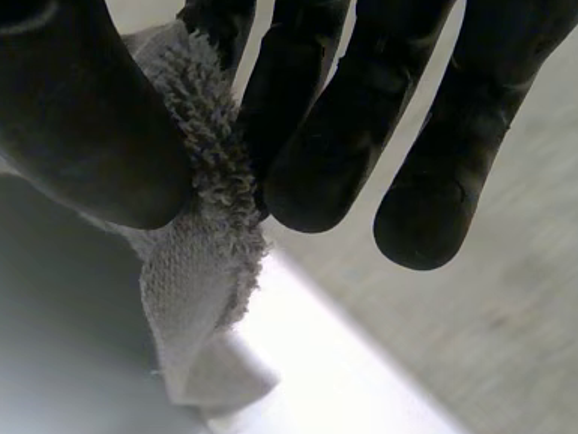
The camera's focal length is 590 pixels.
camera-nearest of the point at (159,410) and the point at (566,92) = point at (159,410)
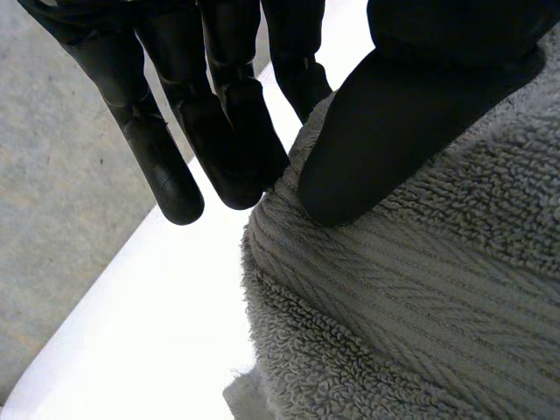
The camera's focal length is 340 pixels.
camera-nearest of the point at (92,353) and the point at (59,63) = point at (92,353)
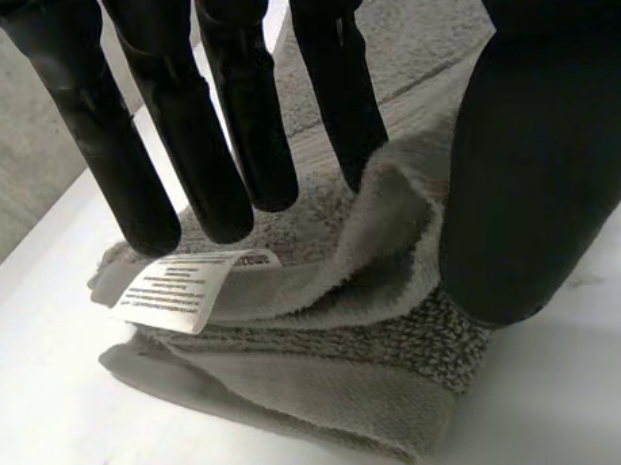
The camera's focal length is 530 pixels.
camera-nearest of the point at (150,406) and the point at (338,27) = point at (338,27)
